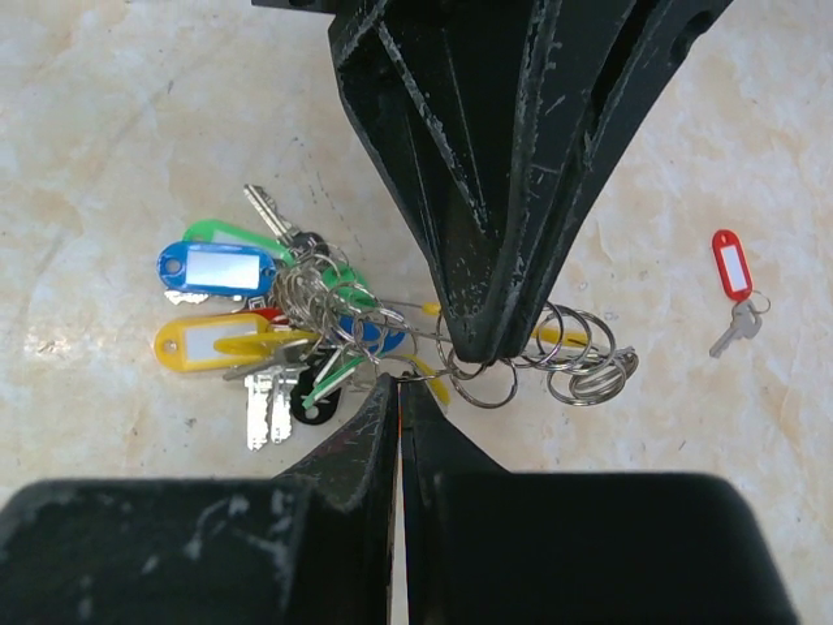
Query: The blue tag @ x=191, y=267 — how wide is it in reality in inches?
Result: Approximately 0.9 inches
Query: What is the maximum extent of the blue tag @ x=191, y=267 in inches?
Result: Approximately 1.9 inches
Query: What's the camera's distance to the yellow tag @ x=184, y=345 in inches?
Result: Approximately 8.5 inches
